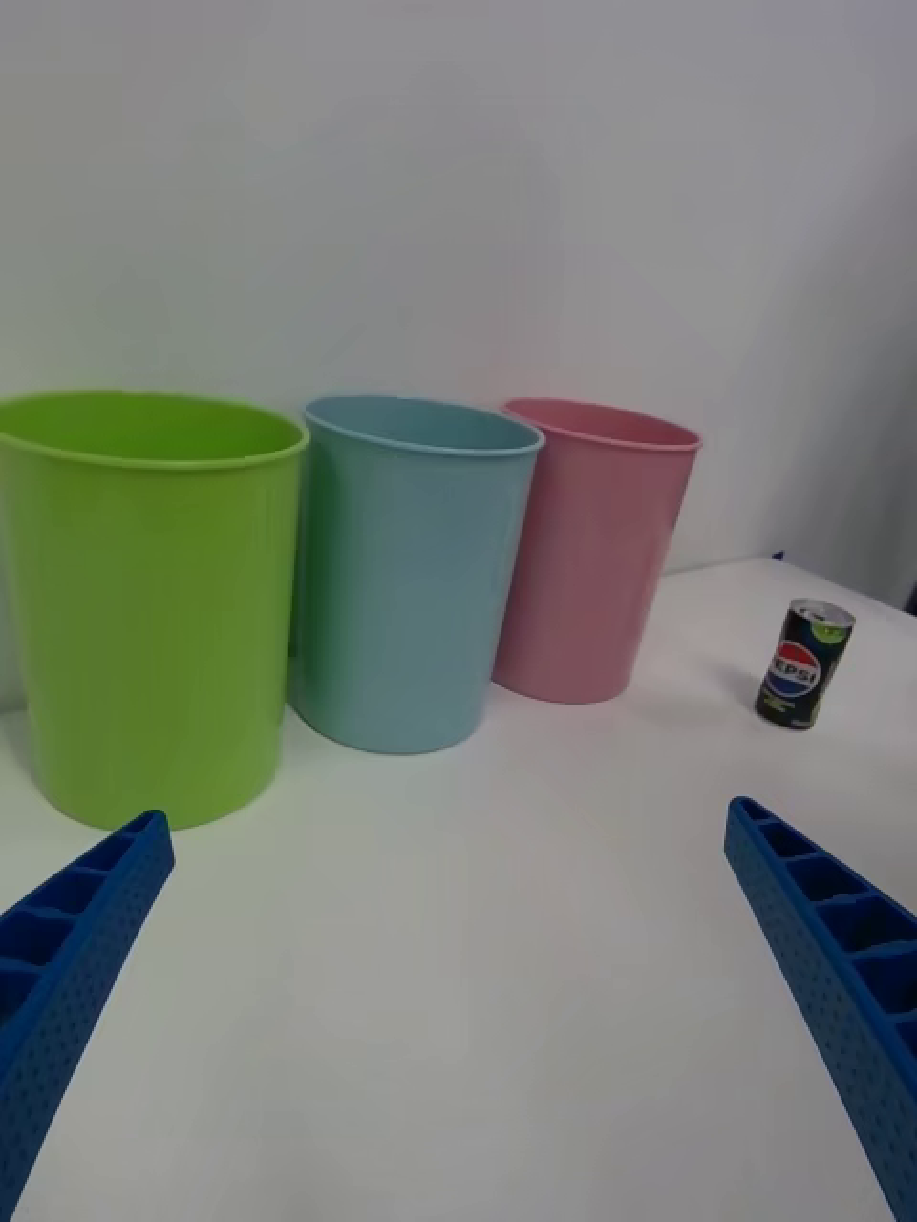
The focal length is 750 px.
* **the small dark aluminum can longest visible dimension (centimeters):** 11.4
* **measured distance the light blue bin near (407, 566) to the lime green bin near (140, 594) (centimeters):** 16.0
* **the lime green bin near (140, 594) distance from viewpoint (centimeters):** 36.6
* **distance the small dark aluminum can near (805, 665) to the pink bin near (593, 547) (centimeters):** 21.4
